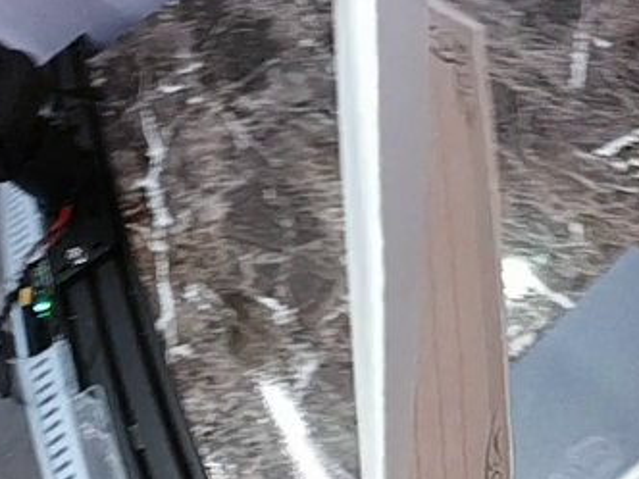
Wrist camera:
How far back from the lens is the surface at <566, 60>? 15.9 inches
The surface at <199, 10> is how far from the camera? 23.7 inches
Measure how much further back the surface at <37, 349> is relative to the surface at <566, 287>. 5.6 inches
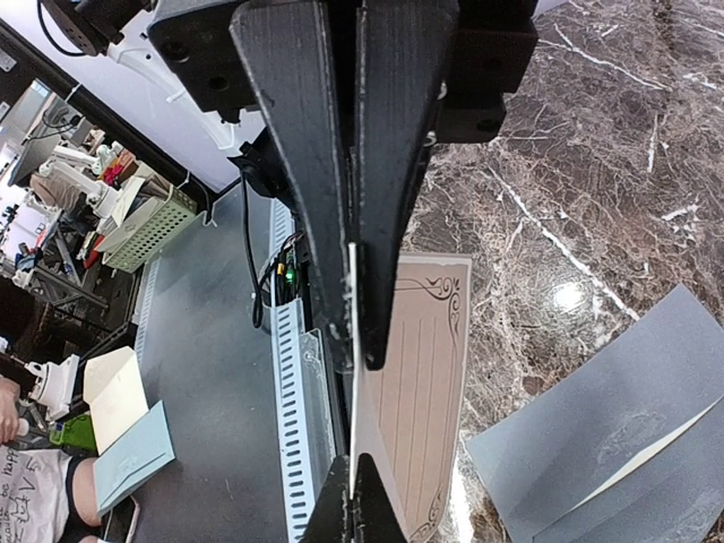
How far back from the lens is the surface at <367, 213>? 2.8 inches
The surface at <628, 152> is how far from the camera? 12.0 inches
Measure how much further back the surface at <169, 384> is relative to the surface at <550, 361>. 10.5 inches
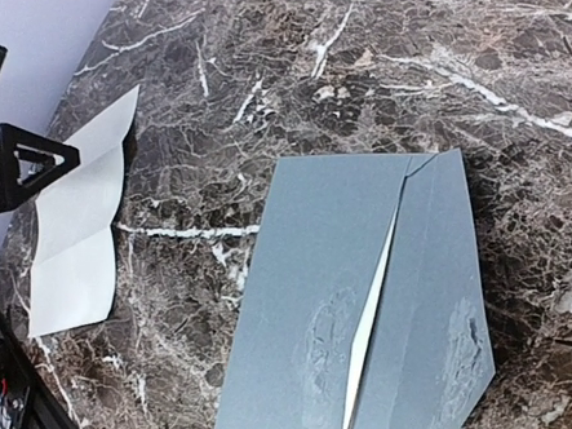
How far back from the lens is the surface at <91, 273>? 15.3 inches
The surface at <79, 381> is how far from the camera? 14.1 inches
Measure how much further back the surface at <54, 408> is relative to the surface at <288, 137>. 2.9 inches
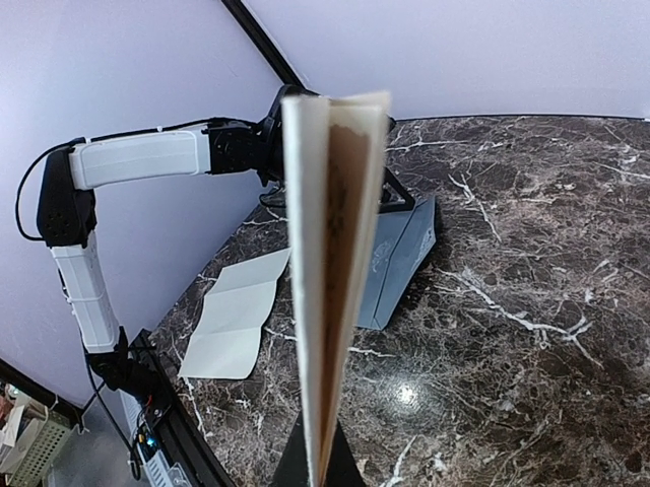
How far back from the lens is the surface at <435, 73>? 23.2 inches
The surface at <201, 408> is how far from the camera? 18.5 inches
